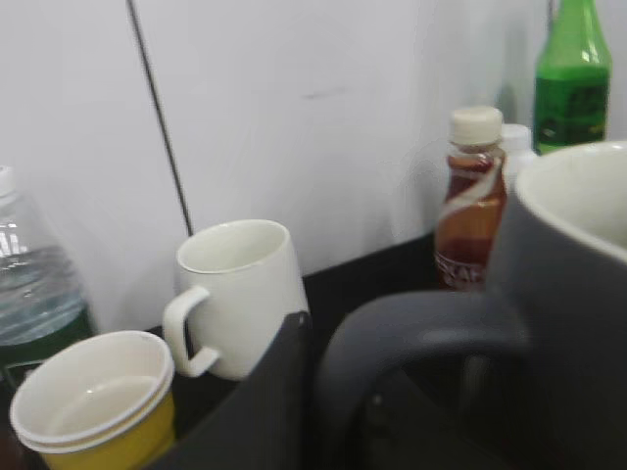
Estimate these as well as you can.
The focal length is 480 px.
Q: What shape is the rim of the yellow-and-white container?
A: Round
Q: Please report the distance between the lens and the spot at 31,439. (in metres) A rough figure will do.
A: 0.21
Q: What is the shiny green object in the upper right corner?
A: A green bottle
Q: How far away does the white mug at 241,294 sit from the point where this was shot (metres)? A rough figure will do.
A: 0.32
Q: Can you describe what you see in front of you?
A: Several drink containers stand on a dark surface against a pale wall. There is a white mug in the middle, a clear bottle and a yellow-and-white cup on the left, and a brown bottle and a green bottle on the right. A large cup with a curved handle looms blurry and close in the right foreground.
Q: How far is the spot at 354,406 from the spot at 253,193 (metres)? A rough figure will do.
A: 0.36
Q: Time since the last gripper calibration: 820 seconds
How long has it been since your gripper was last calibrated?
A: It has been 820 seconds since my gripper was last calibrated.
